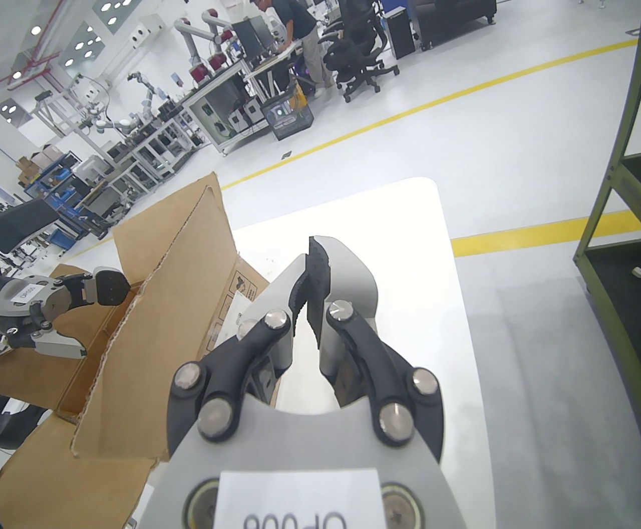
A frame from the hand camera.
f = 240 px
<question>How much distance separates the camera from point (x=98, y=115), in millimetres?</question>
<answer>3945mm</answer>
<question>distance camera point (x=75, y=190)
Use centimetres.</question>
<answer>375.9cm</answer>
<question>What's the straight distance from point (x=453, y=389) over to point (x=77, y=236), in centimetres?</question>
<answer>601.1cm</answer>
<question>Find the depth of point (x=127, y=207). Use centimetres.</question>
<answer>427.4cm</answer>
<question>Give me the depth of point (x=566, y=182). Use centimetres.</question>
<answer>92.7cm</answer>
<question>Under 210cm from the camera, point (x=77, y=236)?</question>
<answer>nope</answer>
